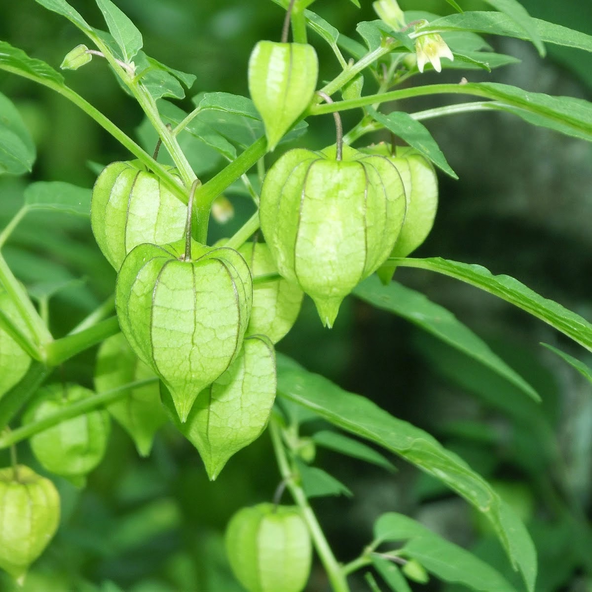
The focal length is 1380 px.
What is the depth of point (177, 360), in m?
0.231
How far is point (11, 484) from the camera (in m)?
0.306
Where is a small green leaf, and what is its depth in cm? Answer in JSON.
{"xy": [437, 324], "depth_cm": 30.7}
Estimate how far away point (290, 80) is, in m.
0.220
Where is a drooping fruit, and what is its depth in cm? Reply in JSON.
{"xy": [185, 314], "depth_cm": 22.9}
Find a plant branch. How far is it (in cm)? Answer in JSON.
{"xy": [70, 413], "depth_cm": 28.8}
